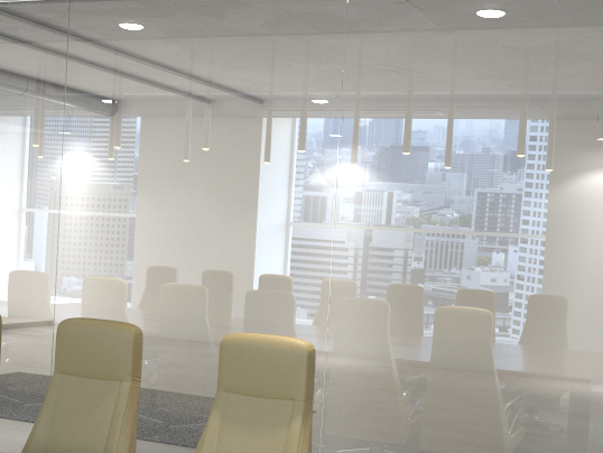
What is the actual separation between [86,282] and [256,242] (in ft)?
4.21

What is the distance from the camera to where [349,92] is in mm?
5914

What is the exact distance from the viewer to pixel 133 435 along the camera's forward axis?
4.34m

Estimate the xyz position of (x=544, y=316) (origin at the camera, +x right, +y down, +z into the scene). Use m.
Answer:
(1.33, 0.49, 5.40)

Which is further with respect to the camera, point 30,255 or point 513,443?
point 30,255

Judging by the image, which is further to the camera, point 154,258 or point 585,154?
point 154,258

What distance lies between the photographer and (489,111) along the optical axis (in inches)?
219

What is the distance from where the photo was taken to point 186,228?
6329 millimetres

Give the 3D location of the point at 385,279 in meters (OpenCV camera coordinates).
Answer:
(0.49, 0.31, 5.78)

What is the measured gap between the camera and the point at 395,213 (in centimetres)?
577

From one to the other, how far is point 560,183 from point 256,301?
196 centimetres

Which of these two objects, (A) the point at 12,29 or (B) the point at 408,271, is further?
(A) the point at 12,29

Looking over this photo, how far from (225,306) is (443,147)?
5.50ft

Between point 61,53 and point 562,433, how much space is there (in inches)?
160

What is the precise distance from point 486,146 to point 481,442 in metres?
1.66

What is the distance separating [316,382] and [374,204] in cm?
112

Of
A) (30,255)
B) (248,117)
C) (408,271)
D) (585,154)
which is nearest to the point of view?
(585,154)

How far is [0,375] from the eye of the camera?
6893 millimetres

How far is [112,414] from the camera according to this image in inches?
172

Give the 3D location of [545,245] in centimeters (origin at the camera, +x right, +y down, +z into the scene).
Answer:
(133, 10, 541)

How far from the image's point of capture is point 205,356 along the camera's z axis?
6.24m

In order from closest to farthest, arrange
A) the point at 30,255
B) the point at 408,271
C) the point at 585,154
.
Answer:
1. the point at 585,154
2. the point at 408,271
3. the point at 30,255

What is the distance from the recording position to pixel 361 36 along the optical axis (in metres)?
5.90
